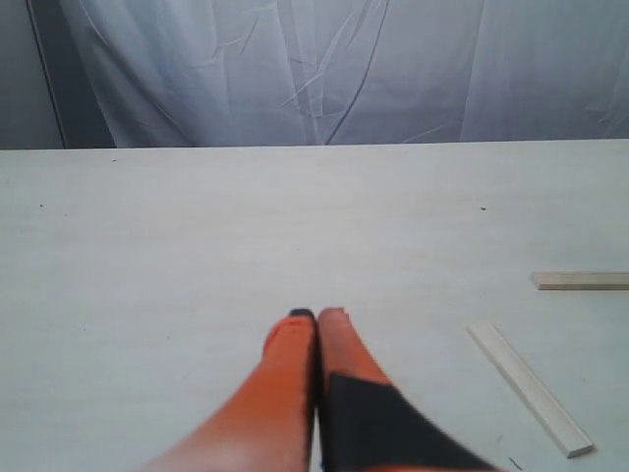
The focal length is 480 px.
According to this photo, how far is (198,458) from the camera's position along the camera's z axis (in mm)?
60

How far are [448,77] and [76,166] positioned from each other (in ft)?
1.88

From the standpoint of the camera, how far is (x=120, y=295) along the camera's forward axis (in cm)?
40.6

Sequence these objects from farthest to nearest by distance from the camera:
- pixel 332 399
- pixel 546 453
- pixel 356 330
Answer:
pixel 356 330
pixel 546 453
pixel 332 399

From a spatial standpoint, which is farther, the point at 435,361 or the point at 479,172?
the point at 479,172

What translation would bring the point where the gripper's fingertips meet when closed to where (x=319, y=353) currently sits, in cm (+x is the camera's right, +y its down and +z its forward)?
(0.0, -0.4, -2.2)

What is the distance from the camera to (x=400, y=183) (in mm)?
597

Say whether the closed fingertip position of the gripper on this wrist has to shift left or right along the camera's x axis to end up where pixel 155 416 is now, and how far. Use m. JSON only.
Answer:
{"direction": "left", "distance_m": 0.100}

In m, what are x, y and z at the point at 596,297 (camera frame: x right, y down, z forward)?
(0.241, 0.071, 0.416)

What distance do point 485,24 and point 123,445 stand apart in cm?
73.3

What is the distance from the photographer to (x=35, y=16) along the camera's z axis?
0.79m

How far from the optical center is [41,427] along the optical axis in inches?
11.82

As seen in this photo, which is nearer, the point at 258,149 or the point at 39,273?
the point at 39,273

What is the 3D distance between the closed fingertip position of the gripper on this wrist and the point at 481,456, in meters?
0.22

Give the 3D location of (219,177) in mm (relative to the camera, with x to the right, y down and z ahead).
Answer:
(-116, -45, 600)

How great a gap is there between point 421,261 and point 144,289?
0.817ft

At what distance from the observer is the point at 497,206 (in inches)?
21.67

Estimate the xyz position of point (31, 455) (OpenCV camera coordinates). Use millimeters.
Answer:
(-163, 141, 284)

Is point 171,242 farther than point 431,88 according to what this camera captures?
No

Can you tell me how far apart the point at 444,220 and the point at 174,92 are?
529 mm

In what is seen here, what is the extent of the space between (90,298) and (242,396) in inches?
14.57

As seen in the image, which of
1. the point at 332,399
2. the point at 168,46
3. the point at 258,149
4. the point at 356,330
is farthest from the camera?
the point at 168,46

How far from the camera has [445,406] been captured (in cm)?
31.7

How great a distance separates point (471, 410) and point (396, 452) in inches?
11.19

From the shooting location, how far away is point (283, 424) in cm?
7.0

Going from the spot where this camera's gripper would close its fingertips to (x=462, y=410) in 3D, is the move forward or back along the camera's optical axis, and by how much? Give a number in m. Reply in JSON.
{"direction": "forward", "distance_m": 0.195}

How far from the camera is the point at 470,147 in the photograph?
701 millimetres
